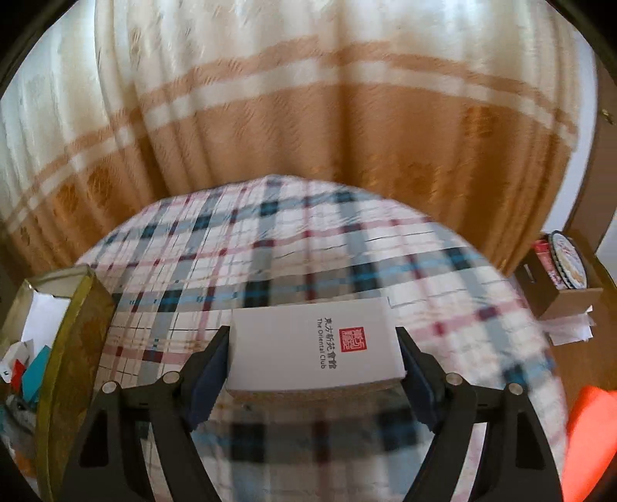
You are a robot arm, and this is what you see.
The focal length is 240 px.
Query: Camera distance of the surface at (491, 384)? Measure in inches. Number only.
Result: 3.8
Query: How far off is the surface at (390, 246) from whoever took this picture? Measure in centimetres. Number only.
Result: 18.6
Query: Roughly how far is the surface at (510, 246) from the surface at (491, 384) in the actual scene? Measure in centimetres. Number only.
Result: 53.2
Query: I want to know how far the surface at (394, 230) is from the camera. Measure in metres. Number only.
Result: 0.198
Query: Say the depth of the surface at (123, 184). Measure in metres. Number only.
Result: 0.365
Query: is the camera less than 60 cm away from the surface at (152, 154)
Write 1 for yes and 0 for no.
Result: 1
